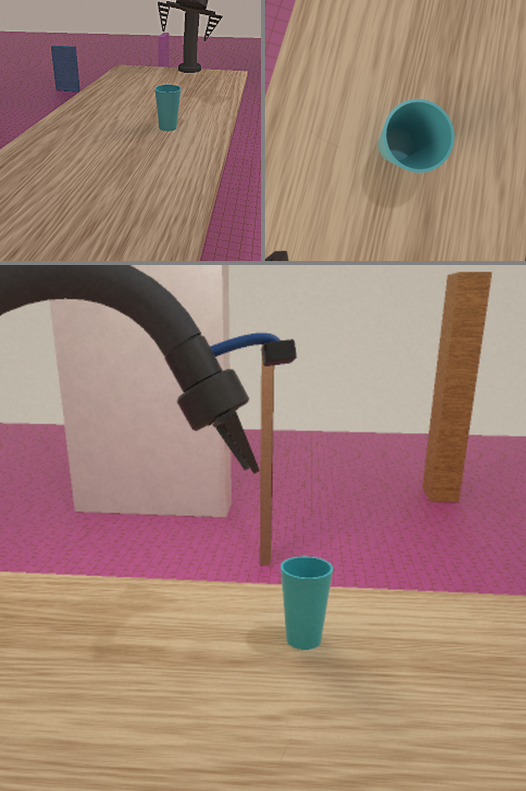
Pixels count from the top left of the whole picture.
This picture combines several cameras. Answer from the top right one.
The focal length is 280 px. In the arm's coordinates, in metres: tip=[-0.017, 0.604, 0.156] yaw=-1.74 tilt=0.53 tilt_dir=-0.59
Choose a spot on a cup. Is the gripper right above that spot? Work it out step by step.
Cup: at (417, 136)
Where the gripper would land: (364, 199)
Error right in the image ≈ 0.061 m
Error up in the image ≈ 0.077 m
Image right, in the arm's axes = (cos(yaw), sin(yaw)) = (cos(-1.74), sin(-1.74)) = (-0.168, -0.986)
Image up, in the arm's axes = (-sin(yaw), cos(yaw)) = (0.986, -0.168)
Move = error right × image right + error up × image up = 0.061 × (-0.168, -0.986) + 0.077 × (0.986, -0.168) = (0.066, -0.073) m
Goal = tip + move = (-0.017, 0.604) + (0.066, -0.073) = (0.049, 0.531) m
Distance to move = √(0.066² + (-0.073)²) = 0.098 m
Lined up (within 0.02 m)? 0.098 ≥ 0.02, so no
